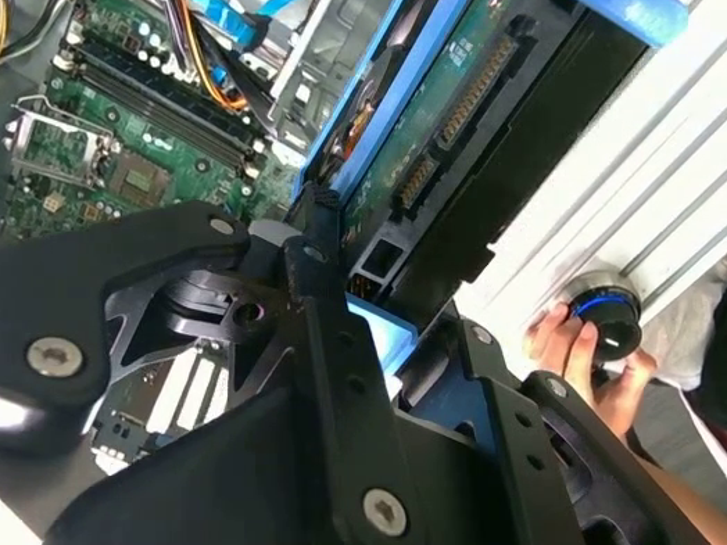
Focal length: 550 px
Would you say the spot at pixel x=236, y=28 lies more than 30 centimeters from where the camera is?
no
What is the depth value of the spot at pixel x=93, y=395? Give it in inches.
Roughly 2.5 inches.
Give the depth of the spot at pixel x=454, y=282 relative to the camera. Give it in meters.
0.126 meters or so.
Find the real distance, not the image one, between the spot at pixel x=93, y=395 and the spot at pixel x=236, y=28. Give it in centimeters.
Straight line: 17.5 centimeters.
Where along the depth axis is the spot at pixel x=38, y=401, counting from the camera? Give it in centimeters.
5.8 centimeters.
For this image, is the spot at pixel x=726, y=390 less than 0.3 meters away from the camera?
no
